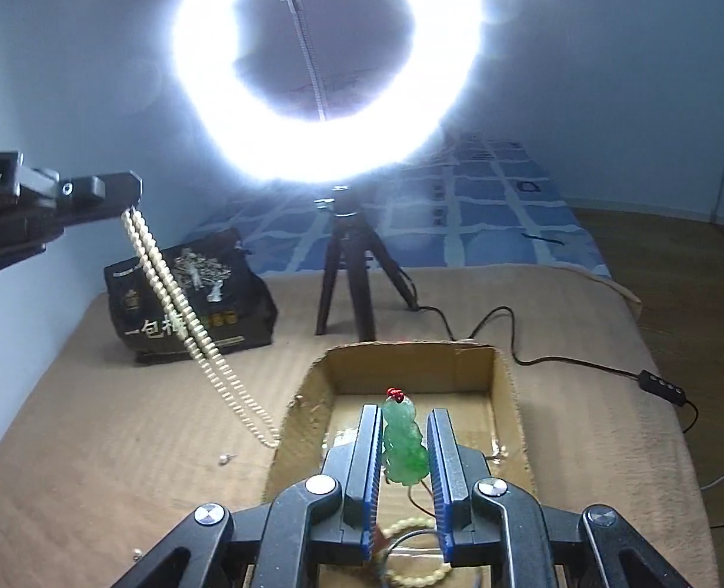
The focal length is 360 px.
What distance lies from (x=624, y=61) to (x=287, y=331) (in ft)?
5.498

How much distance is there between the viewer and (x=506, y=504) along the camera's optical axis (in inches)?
2.56

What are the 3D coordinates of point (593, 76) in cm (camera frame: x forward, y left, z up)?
(109.4, -93.9, 95.8)

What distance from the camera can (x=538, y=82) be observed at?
1.194m

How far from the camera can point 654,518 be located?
180 millimetres

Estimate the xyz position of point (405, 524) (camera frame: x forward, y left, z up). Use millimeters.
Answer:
(238, -30, -178)

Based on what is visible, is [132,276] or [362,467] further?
[132,276]

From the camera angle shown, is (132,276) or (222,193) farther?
(222,193)

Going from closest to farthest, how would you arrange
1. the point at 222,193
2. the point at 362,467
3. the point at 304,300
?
the point at 362,467
the point at 304,300
the point at 222,193

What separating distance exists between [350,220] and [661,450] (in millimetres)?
381

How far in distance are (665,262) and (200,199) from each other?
5.454ft

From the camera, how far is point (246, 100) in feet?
0.960

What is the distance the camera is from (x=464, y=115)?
1.365m

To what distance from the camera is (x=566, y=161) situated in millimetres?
1357

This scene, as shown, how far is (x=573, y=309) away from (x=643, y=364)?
0.123m

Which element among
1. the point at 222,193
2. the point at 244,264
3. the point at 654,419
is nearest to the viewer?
the point at 654,419

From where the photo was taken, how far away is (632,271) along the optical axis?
1.011 meters

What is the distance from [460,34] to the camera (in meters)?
0.199

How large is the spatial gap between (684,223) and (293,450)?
196.3 cm

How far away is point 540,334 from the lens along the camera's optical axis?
15.44 inches

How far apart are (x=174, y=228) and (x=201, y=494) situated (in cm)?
84.1

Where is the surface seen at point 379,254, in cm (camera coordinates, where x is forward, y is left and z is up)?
(39.7, -1.8, 4.4)

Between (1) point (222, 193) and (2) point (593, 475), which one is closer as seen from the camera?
(2) point (593, 475)
